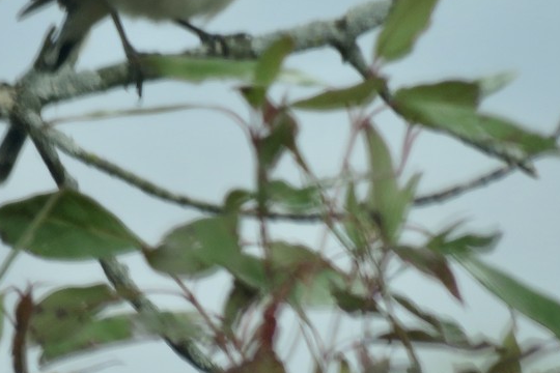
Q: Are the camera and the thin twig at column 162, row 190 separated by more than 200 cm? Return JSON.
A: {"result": false}
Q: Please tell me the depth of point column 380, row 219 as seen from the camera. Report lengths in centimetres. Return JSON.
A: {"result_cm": 68.3}
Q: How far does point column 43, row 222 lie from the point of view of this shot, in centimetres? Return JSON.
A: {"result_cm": 70.0}
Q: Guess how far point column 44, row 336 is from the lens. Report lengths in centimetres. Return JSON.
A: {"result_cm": 68.6}
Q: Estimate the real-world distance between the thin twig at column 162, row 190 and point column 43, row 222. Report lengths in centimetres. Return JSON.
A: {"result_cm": 28.2}
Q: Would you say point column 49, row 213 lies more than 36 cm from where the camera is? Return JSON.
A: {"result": true}
